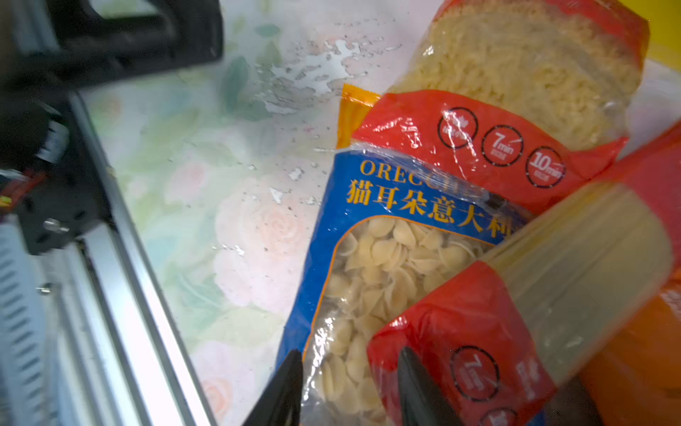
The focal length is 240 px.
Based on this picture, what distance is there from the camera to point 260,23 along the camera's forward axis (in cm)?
25.4

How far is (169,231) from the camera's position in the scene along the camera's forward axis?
0.704 feet

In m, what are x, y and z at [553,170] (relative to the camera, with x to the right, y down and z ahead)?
(0.112, -0.026, 0.130)

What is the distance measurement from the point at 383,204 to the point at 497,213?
0.211 feet

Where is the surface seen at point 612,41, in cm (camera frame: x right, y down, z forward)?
(17.3, -11.1, 15.7)

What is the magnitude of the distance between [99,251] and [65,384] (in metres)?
0.100

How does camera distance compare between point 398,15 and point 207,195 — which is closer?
point 207,195

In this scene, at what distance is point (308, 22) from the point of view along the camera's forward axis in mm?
251

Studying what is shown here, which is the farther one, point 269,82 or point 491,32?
point 269,82

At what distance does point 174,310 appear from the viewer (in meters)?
0.202

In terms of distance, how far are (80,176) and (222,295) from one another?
0.535 feet

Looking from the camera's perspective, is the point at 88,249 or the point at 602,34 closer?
the point at 602,34

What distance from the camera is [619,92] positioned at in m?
0.149

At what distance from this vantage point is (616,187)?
114mm

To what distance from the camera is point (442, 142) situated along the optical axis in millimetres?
142

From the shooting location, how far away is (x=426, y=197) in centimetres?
14.3

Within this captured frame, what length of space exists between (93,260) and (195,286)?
0.096 m

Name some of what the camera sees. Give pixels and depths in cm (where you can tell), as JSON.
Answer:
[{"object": "red spaghetti pack", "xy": [460, 350]}, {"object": "blue orecchiette bag", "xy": [371, 258], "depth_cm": 14.0}]
